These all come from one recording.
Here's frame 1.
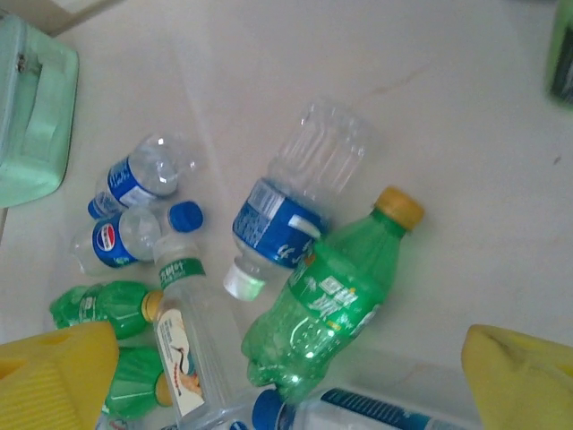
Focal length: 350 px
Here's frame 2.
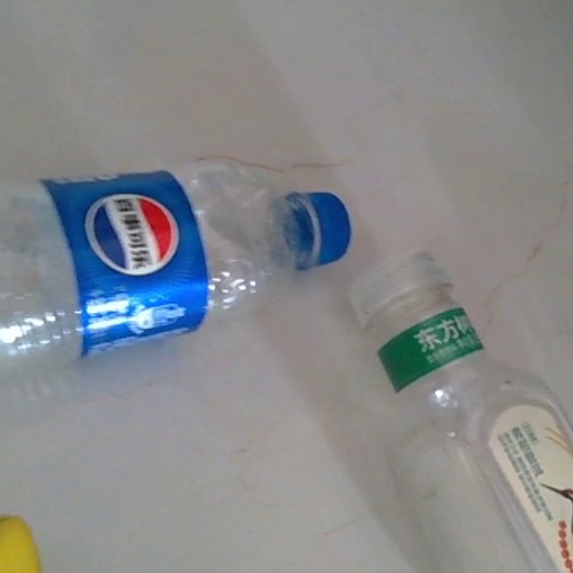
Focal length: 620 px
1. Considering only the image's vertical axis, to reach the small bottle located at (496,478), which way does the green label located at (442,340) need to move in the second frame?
Down
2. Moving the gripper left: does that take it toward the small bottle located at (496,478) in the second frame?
No
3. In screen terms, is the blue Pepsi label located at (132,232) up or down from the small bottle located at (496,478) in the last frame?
Up
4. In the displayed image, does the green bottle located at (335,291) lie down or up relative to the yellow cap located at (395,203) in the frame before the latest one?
Down
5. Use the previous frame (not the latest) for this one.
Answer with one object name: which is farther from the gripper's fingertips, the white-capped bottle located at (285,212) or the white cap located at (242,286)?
The white cap
